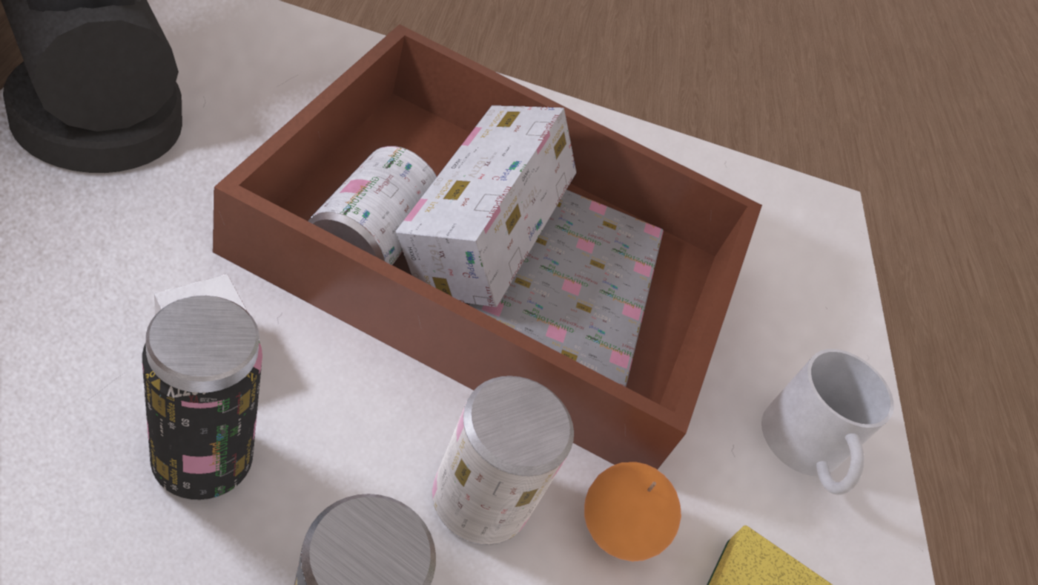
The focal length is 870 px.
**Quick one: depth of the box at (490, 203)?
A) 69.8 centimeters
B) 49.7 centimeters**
A

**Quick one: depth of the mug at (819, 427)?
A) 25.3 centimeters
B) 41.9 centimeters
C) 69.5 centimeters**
C

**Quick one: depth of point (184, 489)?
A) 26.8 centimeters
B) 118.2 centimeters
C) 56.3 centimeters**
C

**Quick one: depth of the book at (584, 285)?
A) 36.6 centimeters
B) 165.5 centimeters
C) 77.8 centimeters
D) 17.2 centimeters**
C

